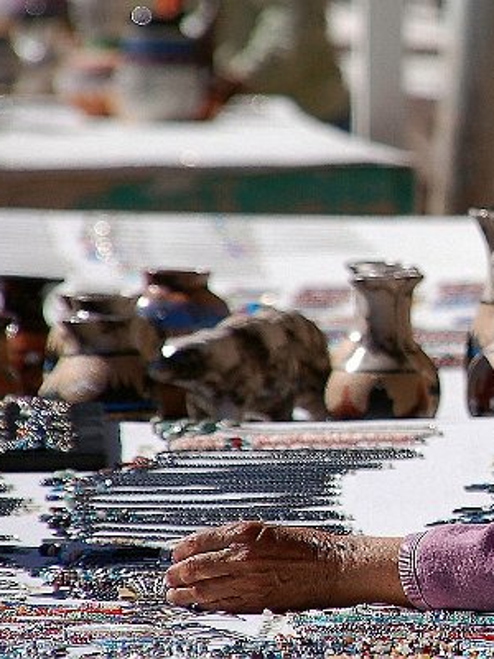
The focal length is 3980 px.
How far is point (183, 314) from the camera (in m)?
8.469
